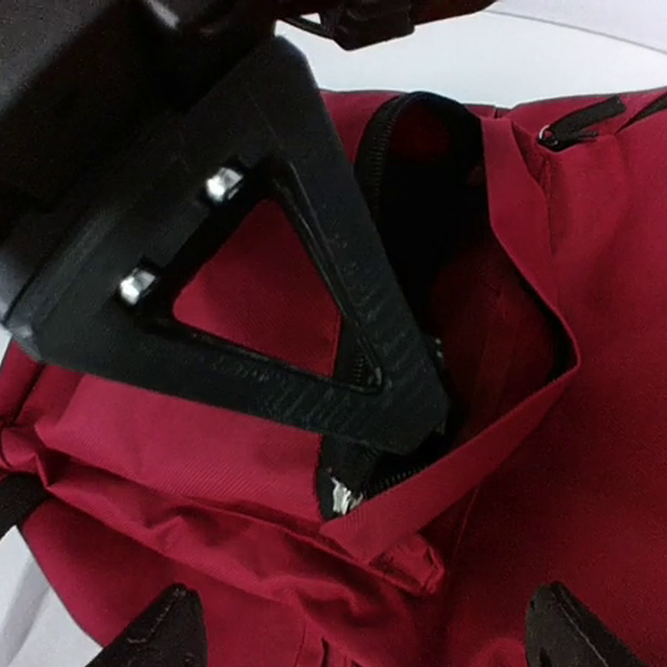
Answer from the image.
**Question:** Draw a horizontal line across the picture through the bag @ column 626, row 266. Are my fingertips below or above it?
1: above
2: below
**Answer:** 2

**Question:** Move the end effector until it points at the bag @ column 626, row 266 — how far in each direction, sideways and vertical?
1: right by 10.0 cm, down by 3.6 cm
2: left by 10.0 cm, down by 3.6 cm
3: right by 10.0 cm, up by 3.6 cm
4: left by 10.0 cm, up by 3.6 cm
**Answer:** 3

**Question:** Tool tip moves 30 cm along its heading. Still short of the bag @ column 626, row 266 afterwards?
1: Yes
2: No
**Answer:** 2

